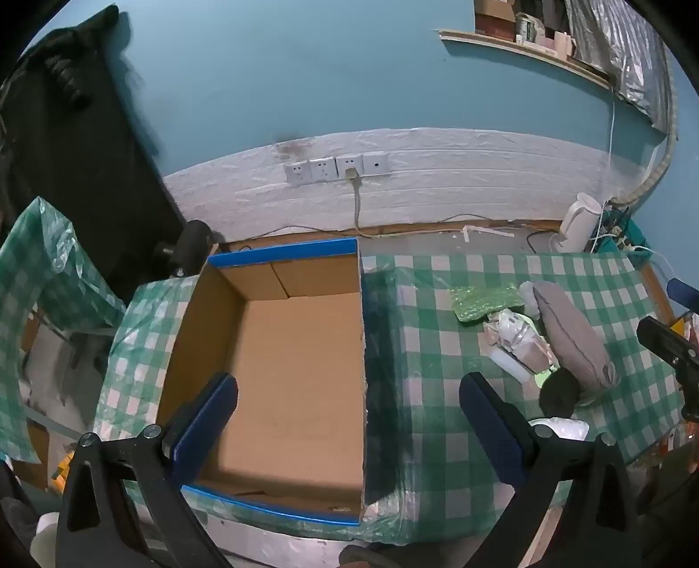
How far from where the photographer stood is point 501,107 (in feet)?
1.928

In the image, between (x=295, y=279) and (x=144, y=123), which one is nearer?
(x=295, y=279)

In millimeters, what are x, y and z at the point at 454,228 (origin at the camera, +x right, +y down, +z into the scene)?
(404, -215, 977)

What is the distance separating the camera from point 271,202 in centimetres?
90.8

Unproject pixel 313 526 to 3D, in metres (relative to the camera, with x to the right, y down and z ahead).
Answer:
(-0.039, 0.265, 0.208)

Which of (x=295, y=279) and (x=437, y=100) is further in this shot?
(x=437, y=100)

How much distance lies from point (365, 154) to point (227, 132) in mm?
435

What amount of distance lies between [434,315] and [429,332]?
0.028m

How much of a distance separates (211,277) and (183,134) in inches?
26.11

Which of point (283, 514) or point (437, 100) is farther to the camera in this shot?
point (437, 100)

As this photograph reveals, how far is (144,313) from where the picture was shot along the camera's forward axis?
43.0 centimetres

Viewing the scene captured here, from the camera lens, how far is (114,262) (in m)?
0.593

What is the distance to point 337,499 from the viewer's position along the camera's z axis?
23.5 cm

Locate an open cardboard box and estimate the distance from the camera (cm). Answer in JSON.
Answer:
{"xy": [296, 372], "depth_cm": 34.2}

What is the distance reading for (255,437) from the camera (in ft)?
0.949

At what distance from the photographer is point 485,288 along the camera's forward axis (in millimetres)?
369

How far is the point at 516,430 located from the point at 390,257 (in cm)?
36.2

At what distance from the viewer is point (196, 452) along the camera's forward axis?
0.218ft
